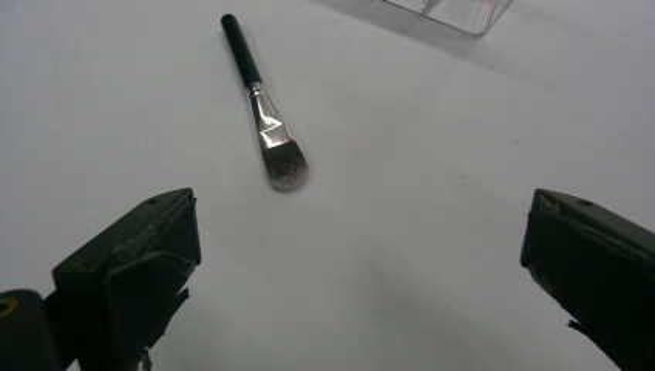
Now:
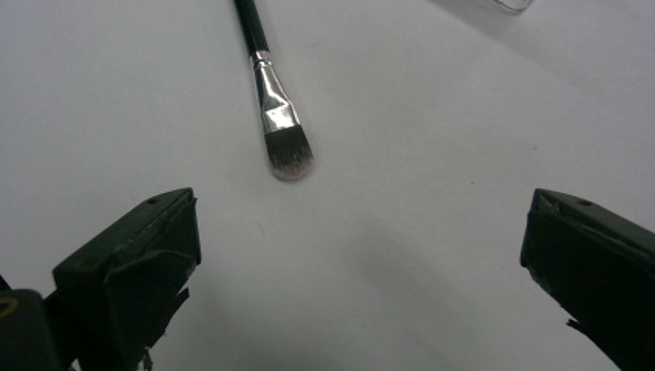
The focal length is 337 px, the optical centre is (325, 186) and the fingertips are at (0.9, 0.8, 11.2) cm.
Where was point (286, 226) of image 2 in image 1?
[286, 232]
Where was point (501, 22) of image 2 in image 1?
[466, 45]
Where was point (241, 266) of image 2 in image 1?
[243, 274]
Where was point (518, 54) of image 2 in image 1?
[486, 69]
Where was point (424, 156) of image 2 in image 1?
[412, 159]
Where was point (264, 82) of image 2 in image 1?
[259, 107]
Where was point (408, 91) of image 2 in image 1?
[391, 106]
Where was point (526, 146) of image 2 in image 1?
[506, 141]
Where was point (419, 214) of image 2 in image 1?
[414, 210]
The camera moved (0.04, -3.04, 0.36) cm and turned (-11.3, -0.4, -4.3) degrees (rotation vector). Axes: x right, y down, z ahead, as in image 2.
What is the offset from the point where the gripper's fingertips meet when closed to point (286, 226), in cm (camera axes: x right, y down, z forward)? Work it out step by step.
In image 1: (286, 232)
Lens distortion: small
Corrected for the turn = (286, 232) rotated by (11.3, 0.4, 4.3) degrees = (288, 162)
Shift in y = 162 - 226 = -64 px
Pixels from centre = 162 - 186 = -24 px
Depth = (focal length × move down - pixels from centre × move ahead) / shift = (337 × (-3.04) - (-24) × 0.36) / (-64) = (-1024.48 - (-8.64)) / (-64) = -1015.84 / (-64) = 15.9 cm
Right of the camera = (x - centre x) × depth / focal length = (286 - 325) × 15.9 / 337 = -1.8 cm
Down from the camera = (y - centre y) × depth / focal length = (226 - 186) × 15.9 / 337 = 1.9 cm
Offset = (right, down, depth) - fingertips = (-1.8, 1.9, 15.9) - (0.9, 0.8, 11.2) = (-2.7, 1.1, 4.7) cm
Would the fingertips close on that exact spot? no
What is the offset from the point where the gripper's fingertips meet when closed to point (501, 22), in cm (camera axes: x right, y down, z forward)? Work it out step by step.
In image 1: (466, 45)
Lens distortion: small
Corrected for the turn = (466, 45) rotated by (11.3, 0.4, 4.3) degrees = (498, -29)
Shift in y = -29 - 22 = -51 px
Pixels from centre = -29 - 186 = -215 px
Depth = (focal length × move down - pixels from centre × move ahead) / shift = (337 × (-3.04) - (-215) × 0.36) / (-51) = (-1024.48 - (-77.4)) / (-51) = -947.08 / (-51) = 18.6 cm
Right of the camera ≈ 9.9 cm
Down from the camera ≈ -9.1 cm
Offset = (right, down, depth) - fingertips = (9.9, -9.1, 18.6) - (0.9, 0.8, 11.2) = (9.0, -9.9, 7.4) cm
Would the fingertips close on that exact spot? no
